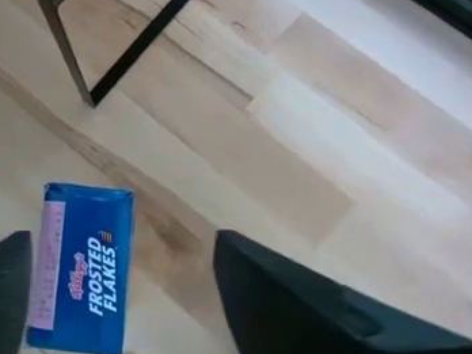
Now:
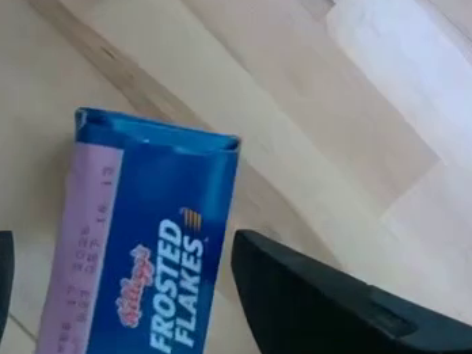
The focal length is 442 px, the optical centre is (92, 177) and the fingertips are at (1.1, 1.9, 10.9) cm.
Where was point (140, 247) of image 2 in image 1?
[78, 253]
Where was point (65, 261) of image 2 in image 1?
[40, 265]
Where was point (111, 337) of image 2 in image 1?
[67, 306]
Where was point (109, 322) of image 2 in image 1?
[65, 297]
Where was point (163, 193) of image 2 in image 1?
[90, 223]
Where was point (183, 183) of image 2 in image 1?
[101, 217]
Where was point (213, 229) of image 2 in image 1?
[120, 242]
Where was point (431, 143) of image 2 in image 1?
[345, 189]
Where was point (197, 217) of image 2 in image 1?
[109, 235]
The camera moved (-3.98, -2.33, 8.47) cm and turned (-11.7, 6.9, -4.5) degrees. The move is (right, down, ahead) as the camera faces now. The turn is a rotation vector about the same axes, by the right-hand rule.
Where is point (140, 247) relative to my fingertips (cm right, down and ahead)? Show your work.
In image 1: (78, 253)
Lens distortion: small
Without the rotation = (78, 253) rotated by (11.7, -6.9, 4.5) degrees = (22, 159)
Shift in x = 22 - 140 = -118 px
Pixels from centre = 22 - 92 = -70 px
Depth = (focal length · move right - pixels from centre · move ahead) / shift = (442 · (-3.98) - (-70) · 8.47) / (-118) = (-1759.16 - (-592.9)) / (-118) = -1166.26 / (-118) = 9.9 cm
Right of the camera = (x - centre x) · depth / focal length = (140 - 92) · 9.9 / 442 = 1.1 cm
Down from the camera = (y - centre y) · depth / focal length = (247 - 177) · 9.9 / 442 = 1.6 cm
From the fingertips = (right, down, depth) - fingertips = (1.1, 1.6, 9.9) - (1.1, 1.9, 10.9) = (0.0, -0.3, -1.0) cm
Between the fingers? yes
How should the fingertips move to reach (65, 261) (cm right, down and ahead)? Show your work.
In image 1: (40, 265)
Lens distortion: small
Without the rotation = (40, 265) rotated by (11.7, -6.9, 4.5) degrees = (-17, 168)
Shift in y = 168 - 261 = -93 px
Pixels from centre = 168 - 177 = -9 px
Depth = (focal length · move down - pixels from centre · move ahead) / shift = (442 · (-2.33) - (-9) · 8.47) / (-93) = (-1029.86 - (-76.23)) / (-93) = -953.63 / (-93) = 10.3 cm
Right of the camera = (x - centre x) · depth / focal length = (65 - 92) · 10.3 / 442 = -0.6 cm
Down from the camera = (y - centre y) · depth / focal length = (261 - 177) · 10.3 / 442 = 2.0 cm
From the fingertips = (right, down, depth) - fingertips = (-0.6, 2.0, 10.3) - (1.1, 1.9, 10.9) = (-1.7, 0.1, -0.6) cm
Between the fingers? yes
